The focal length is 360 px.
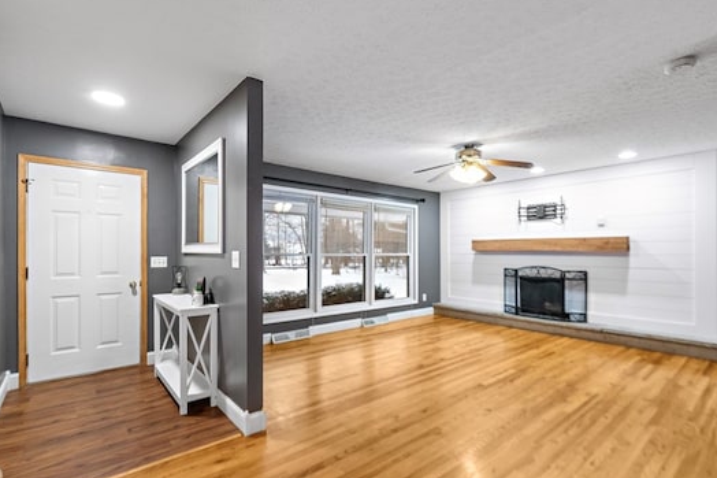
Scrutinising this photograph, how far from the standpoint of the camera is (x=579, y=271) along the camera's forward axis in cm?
560

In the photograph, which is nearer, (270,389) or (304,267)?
(270,389)

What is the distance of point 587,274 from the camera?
5539 mm

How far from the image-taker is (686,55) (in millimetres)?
2280

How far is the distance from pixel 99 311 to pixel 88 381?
0.64 meters

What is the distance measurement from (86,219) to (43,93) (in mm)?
1241

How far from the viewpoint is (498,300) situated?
255 inches

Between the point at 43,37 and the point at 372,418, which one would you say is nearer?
the point at 43,37

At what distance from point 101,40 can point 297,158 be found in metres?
2.78

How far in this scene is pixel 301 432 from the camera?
2.48 m

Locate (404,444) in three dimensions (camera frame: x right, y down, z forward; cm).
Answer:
(29, 132, 235)

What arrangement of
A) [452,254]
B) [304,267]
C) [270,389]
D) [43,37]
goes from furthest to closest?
[452,254], [304,267], [270,389], [43,37]

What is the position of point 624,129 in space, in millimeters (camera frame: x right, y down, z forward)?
(2602, -1074, 3677)

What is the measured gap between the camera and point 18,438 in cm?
228

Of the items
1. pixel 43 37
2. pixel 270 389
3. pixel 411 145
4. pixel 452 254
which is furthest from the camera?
pixel 452 254

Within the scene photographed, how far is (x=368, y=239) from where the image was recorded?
6.24 m

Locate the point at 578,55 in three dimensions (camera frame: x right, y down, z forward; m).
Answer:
(1.33, -1.12, 2.27)

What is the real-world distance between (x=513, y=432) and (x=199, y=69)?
324 cm

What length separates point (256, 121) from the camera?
2515 mm

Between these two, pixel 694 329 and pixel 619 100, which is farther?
pixel 694 329

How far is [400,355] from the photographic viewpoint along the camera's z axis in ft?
14.3

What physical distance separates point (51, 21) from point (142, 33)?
43cm

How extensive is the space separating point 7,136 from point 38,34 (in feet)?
5.81
